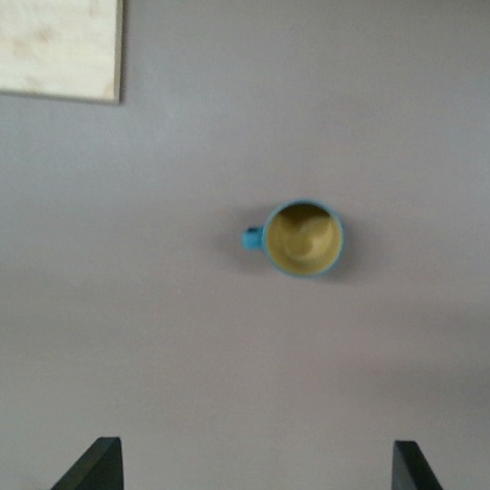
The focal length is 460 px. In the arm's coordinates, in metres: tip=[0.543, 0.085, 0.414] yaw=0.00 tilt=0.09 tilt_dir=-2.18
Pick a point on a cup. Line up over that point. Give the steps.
Cup: pixel (302, 233)
Where the gripper would land: (297, 271)
Error right in the image ≈ 0.006 m
Error up in the image ≈ 0.042 m
Image right, in the arm's axes = (cos(yaw), sin(yaw)) = (cos(0.00), sin(0.00)) = (1.000, 0.000)
Image up, in the arm's axes = (-sin(yaw), cos(yaw)) = (0.000, 1.000)
Move = error right · image right + error up · image up = 0.006 · (1.000, 0.000) + 0.042 · (0.000, 1.000) = (0.006, 0.042) m
New position = tip + move = (0.543, 0.085) + (0.006, 0.042) = (0.549, 0.127) m
Length of the move = √(0.006² + 0.042²) = 0.042 m
Lined up to begin with (within 0.02 m)? 0.042 ≥ 0.02, so no
